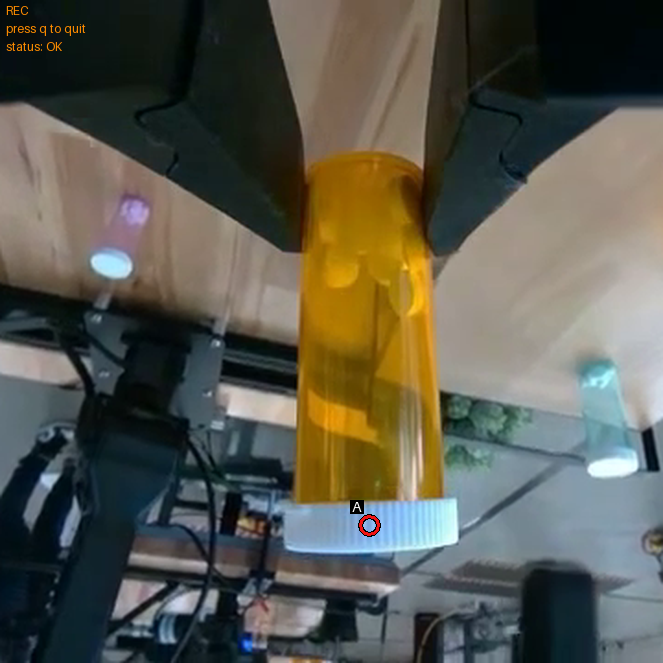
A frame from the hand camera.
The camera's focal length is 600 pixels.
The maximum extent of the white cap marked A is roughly 0.026 m.
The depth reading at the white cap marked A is 0.083 m.
